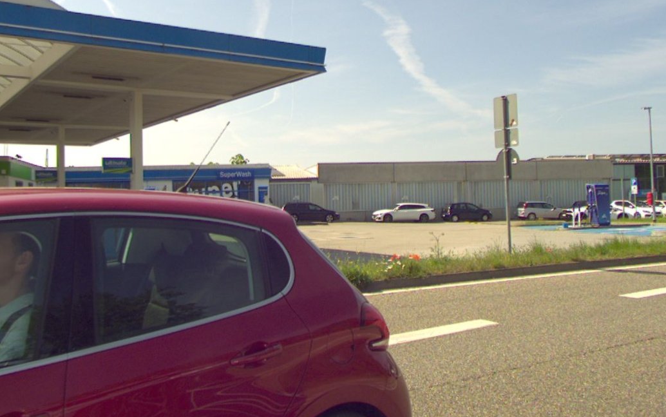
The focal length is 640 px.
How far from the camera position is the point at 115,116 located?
24.8 metres

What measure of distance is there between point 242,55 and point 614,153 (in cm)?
4807

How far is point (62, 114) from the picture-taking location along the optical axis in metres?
23.6

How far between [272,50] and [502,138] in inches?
266

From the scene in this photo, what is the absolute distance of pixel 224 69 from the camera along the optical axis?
17.4 metres

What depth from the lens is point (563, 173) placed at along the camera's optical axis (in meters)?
55.3

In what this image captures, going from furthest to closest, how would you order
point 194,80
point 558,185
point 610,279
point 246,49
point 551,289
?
1. point 558,185
2. point 194,80
3. point 246,49
4. point 610,279
5. point 551,289

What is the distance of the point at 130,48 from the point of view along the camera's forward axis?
561 inches

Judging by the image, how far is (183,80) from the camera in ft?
61.2

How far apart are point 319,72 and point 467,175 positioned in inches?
1459

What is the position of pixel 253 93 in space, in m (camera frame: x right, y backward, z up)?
(-2.64, -20.79, 3.66)

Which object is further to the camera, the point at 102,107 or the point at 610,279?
the point at 102,107

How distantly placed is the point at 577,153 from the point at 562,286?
187 ft

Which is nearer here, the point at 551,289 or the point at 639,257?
the point at 551,289

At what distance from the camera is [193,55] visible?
1537 centimetres

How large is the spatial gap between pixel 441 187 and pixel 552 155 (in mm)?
18534

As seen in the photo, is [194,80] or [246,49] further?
[194,80]

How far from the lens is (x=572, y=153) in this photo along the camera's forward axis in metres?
63.6

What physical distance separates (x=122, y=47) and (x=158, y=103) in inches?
322

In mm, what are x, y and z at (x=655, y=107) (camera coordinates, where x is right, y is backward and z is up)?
(17348, -37837, 5406)

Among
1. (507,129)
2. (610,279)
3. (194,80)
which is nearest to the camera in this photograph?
(610,279)

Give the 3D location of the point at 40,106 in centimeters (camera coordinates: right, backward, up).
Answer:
(-1049, -2158, 351)

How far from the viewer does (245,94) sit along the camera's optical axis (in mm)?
21083
